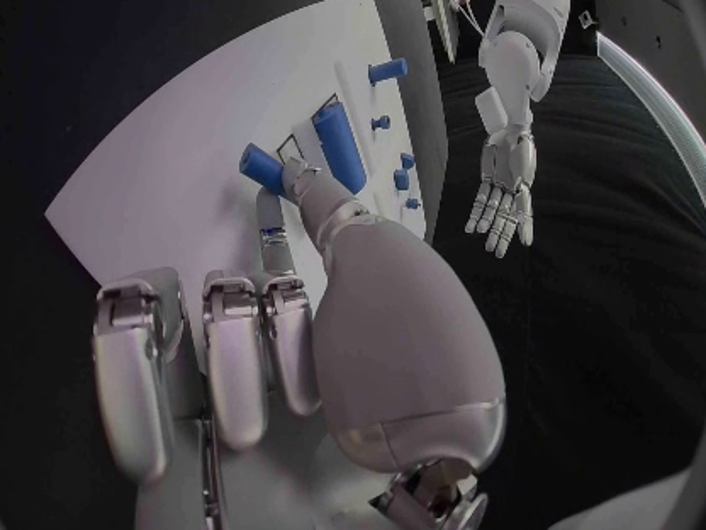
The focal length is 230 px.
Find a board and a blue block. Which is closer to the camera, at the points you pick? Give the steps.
Board: pixel (148, 197), depth: about 9.8 cm
Blue block: pixel (335, 141), depth: about 16.8 cm
Depths: 9.8 < 16.8
Closer: board
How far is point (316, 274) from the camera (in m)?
0.199
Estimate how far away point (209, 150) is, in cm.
12.3
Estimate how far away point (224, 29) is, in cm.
11.9
